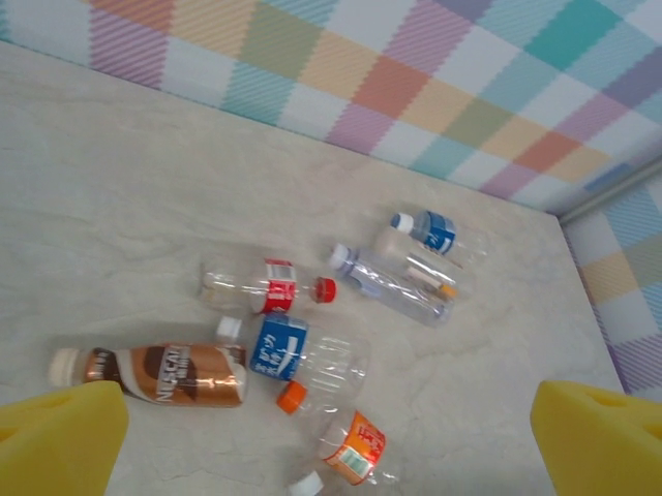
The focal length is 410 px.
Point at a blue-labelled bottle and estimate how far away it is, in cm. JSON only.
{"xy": [462, 243], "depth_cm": 62.7}
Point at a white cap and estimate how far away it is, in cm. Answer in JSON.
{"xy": [311, 479], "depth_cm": 37.0}
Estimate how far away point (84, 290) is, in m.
0.399
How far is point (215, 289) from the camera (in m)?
0.415
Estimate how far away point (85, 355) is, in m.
0.345
